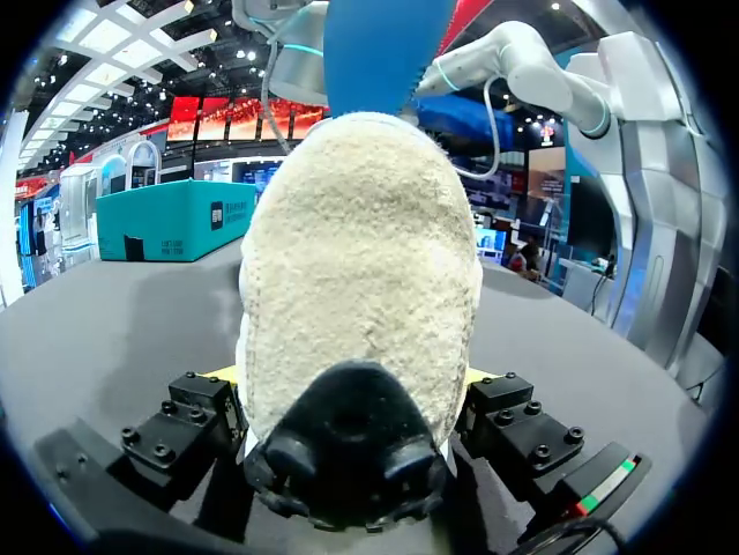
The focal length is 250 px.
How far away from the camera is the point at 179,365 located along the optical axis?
0.408 feet

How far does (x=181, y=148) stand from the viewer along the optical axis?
393.4 cm

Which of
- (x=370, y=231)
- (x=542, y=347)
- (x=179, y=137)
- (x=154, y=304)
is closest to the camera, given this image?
(x=370, y=231)

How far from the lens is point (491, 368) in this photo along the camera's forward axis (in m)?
0.152

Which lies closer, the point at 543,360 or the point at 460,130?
the point at 543,360

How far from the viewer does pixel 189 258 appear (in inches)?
13.38

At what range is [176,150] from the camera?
3904mm

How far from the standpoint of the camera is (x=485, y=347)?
17.9cm

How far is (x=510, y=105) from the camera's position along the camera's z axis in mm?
2748

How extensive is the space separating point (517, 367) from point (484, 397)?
125mm

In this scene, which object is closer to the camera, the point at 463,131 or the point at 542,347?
the point at 542,347

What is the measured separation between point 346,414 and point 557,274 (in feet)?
8.311

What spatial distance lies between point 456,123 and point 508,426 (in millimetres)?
2928

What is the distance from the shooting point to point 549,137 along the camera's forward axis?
2.670m

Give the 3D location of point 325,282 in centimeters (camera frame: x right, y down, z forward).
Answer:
(-0.8, 0.1, 5.4)

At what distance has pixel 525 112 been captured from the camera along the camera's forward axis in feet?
8.979

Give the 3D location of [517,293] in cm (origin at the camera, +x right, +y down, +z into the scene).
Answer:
(23.1, 2.4, 30.9)

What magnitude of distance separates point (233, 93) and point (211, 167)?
6.022 feet

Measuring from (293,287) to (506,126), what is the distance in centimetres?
359.0

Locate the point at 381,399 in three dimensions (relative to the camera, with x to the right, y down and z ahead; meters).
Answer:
(0.004, 0.027, 0.048)

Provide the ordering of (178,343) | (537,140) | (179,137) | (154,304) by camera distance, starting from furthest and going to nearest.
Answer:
1. (179,137)
2. (537,140)
3. (154,304)
4. (178,343)

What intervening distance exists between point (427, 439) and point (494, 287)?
336mm

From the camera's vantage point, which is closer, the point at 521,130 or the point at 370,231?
the point at 370,231
